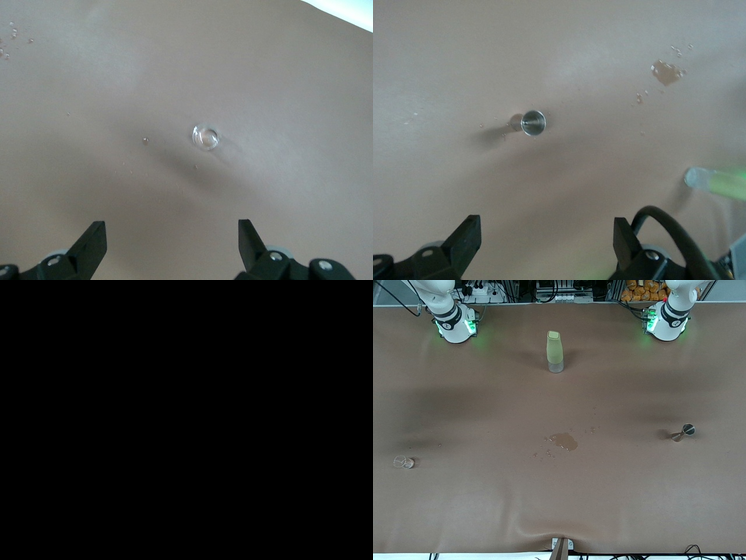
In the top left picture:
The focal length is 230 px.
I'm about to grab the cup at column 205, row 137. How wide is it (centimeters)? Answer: About 5.7 centimeters
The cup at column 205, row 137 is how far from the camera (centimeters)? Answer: About 48.7 centimeters
